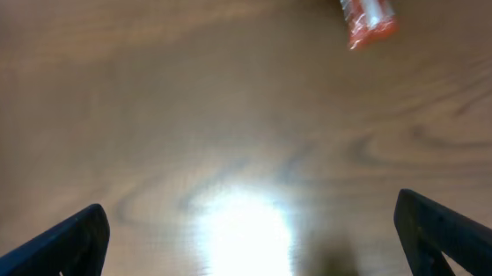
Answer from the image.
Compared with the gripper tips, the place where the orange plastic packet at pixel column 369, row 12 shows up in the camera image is higher.
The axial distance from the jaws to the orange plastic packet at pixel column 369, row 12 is 0.24m.
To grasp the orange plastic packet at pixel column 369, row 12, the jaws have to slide right.
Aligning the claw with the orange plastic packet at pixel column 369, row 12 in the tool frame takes 0.13m to the right and 0.05m up.
